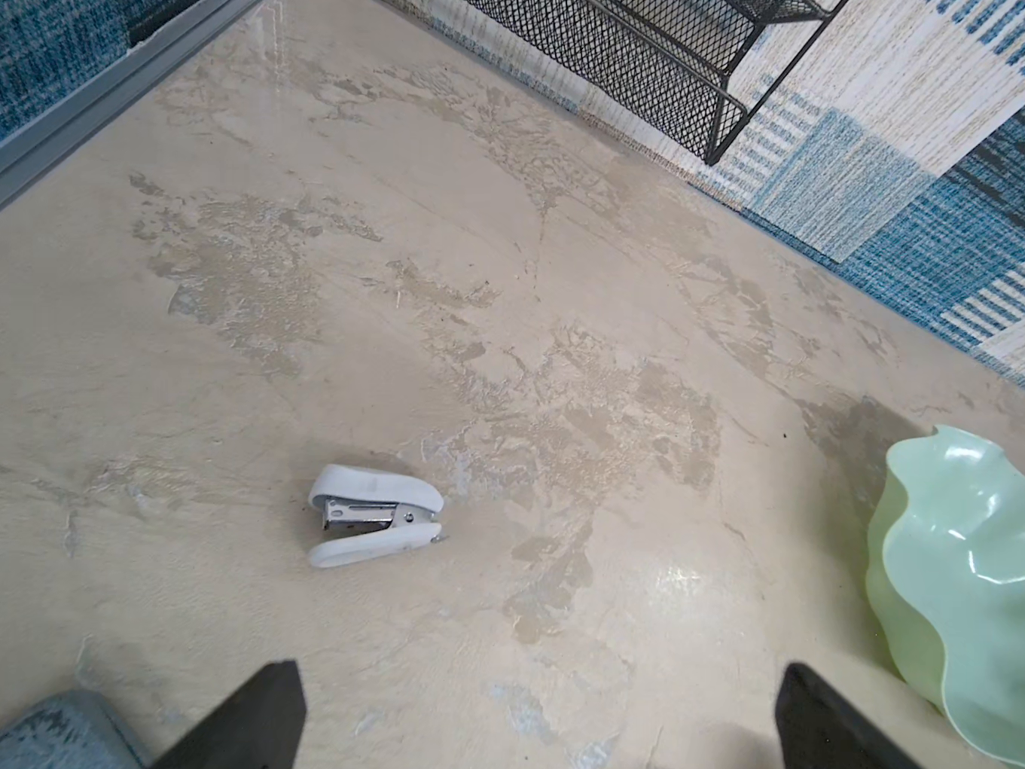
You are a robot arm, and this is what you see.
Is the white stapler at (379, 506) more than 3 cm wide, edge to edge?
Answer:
Yes.
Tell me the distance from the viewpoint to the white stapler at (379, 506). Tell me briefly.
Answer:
Close to 23.8 cm.
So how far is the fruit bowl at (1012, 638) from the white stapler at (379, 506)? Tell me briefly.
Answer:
46.9 cm or so.
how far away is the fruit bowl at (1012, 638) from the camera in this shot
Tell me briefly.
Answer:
The depth is 37.9 cm.
